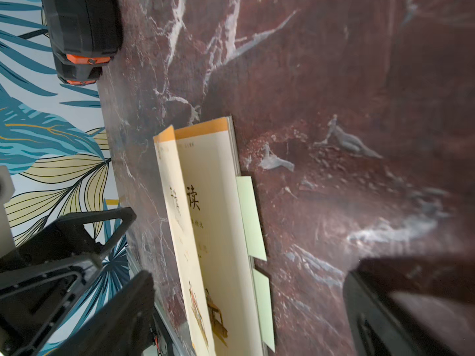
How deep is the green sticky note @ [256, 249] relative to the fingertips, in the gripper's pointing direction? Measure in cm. ~4.3 centimetres
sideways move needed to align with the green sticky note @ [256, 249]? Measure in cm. 0.5 centimetres right
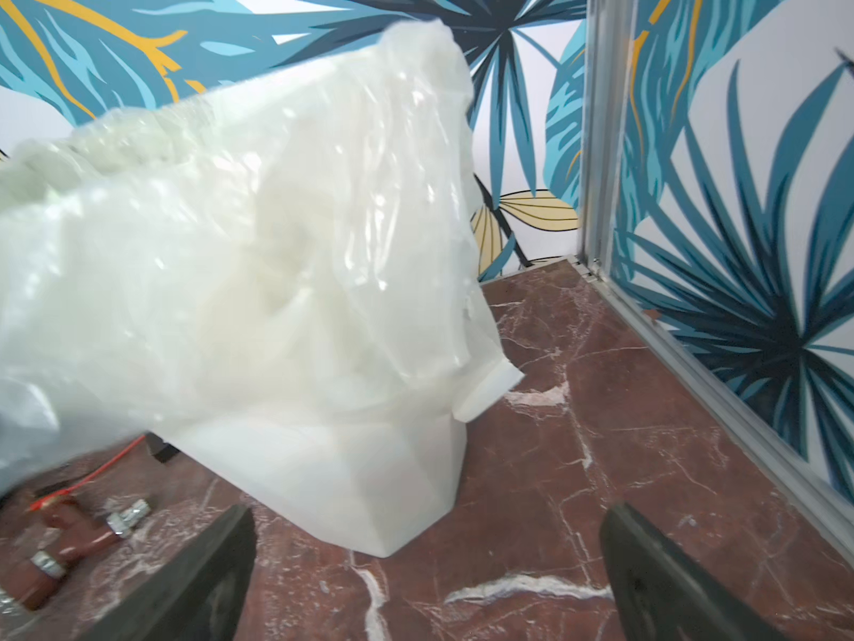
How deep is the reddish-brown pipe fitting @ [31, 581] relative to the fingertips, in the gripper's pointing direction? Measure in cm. ~11.2 centimetres
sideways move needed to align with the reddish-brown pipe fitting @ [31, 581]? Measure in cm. 33.5 centimetres left
